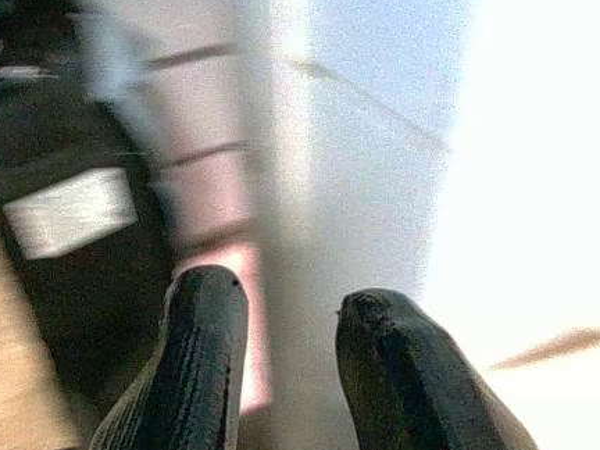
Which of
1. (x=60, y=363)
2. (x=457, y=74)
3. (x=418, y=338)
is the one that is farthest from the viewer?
(x=60, y=363)

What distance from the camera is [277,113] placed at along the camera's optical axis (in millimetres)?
341

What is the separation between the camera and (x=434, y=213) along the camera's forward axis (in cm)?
23.9

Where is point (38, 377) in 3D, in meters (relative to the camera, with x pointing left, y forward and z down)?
(0.197, 0.401, 0.114)

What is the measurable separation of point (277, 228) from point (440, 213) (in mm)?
175

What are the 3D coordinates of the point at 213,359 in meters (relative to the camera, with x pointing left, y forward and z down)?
(0.011, 0.069, 0.017)

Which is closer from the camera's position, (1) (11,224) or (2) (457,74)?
(2) (457,74)

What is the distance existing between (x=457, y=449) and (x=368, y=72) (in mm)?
217

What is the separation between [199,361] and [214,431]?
0.033ft

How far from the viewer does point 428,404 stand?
0.067m

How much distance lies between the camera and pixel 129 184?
37.6cm

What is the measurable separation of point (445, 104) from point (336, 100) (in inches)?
3.28

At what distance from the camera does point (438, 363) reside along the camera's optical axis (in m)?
0.072

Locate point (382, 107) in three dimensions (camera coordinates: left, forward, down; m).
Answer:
(-0.036, 0.255, -0.051)

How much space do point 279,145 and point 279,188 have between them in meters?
0.031

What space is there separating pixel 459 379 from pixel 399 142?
18.9 centimetres

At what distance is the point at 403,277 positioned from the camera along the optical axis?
268mm

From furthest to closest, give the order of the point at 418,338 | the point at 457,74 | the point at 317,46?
the point at 317,46 > the point at 457,74 > the point at 418,338

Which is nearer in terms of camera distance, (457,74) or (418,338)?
(418,338)

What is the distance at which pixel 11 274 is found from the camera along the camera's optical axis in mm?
352

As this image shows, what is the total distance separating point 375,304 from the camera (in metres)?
0.090

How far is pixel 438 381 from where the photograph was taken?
0.069 meters
